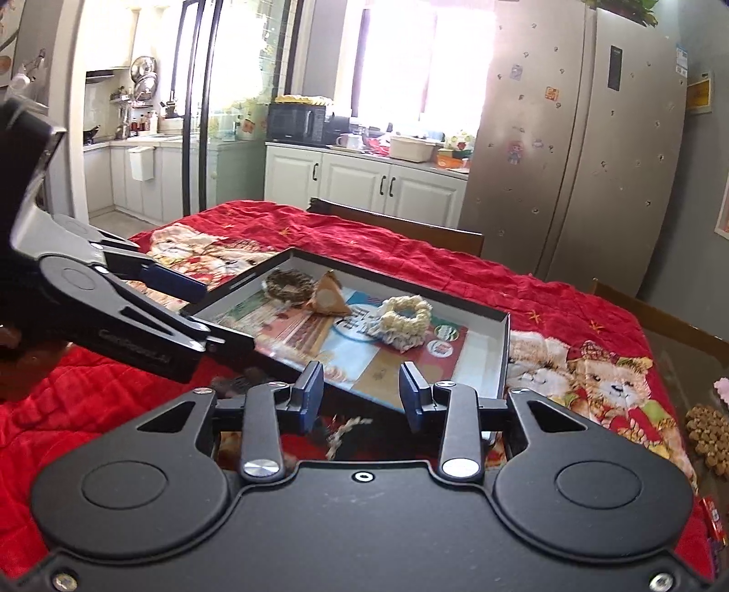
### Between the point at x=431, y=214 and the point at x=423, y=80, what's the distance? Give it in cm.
100 cm

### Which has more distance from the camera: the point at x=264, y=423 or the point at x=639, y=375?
the point at x=639, y=375

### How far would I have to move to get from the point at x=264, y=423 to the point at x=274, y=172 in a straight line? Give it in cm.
230 cm

